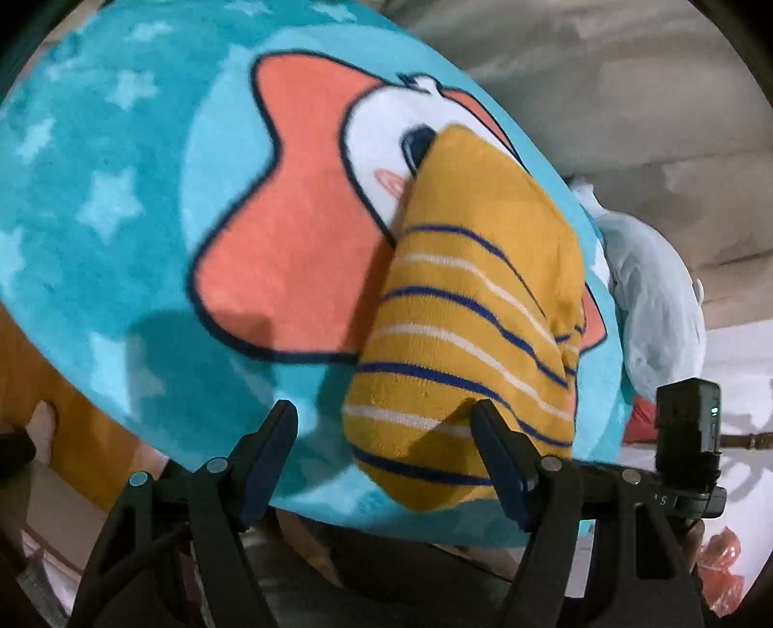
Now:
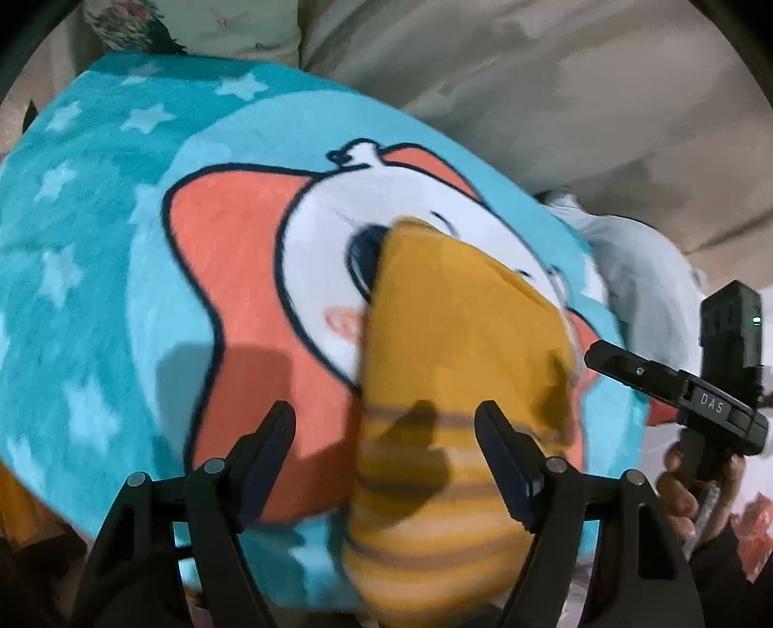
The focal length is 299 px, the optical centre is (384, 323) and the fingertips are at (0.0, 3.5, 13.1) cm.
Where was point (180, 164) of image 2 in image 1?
[274, 41]
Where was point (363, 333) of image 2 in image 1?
[405, 195]
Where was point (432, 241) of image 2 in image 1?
[480, 145]
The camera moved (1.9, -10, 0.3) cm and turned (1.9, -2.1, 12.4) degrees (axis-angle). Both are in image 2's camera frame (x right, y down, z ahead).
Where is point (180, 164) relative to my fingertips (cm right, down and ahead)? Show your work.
In image 1: (274, 41)
Lens distortion: too large to triangulate
Depth by eye ≈ 17.9 cm
Right of the camera ≈ -17.1 cm
Down from the camera ≈ -13.4 cm
Offset = (right, down, depth) - fingertips = (-17.1, -13.4, 17.9) - (0.0, 3.5, 13.1) = (-17.1, -16.9, 4.8) cm
Would the fingertips close on that exact spot? no
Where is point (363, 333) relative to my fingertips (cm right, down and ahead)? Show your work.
In image 1: (405, 195)
Lens distortion: small
With the camera's turn undone = (405, 195) rotated by (-1.9, 2.1, -12.4) degrees = (389, 204)
Disparity in y = 204 - 333 = -129 px
Pixels from centre = 204 - 323 = -119 px
Depth = (focal length · move down - pixels from centre · move ahead) / disparity = (299 · (-10) - (-119) · 0.3) / (-129) = (-2990 - (-35.7)) / (-129) = -2954.3 / (-129) = 22.9 cm
Right of the camera = (x - centre x) · depth / focal length = (363 - 384) · 22.9 / 299 = -1.6 cm
Down from the camera = (y - centre y) · depth / focal length = (333 - 323) · 22.9 / 299 = 0.8 cm
Offset = (right, down, depth) - fingertips = (-1.6, 0.8, 22.9) - (0.0, 3.5, 13.1) = (-1.6, -2.7, 9.8) cm
Would the fingertips close on that exact spot? no
